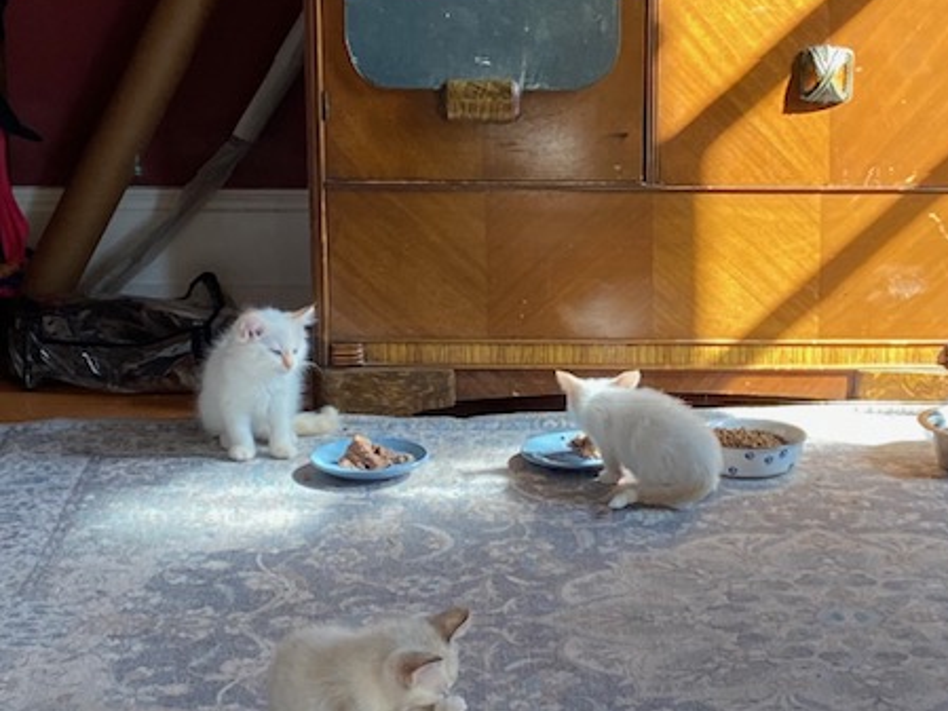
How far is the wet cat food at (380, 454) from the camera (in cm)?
371.1
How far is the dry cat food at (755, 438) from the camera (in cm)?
373.0
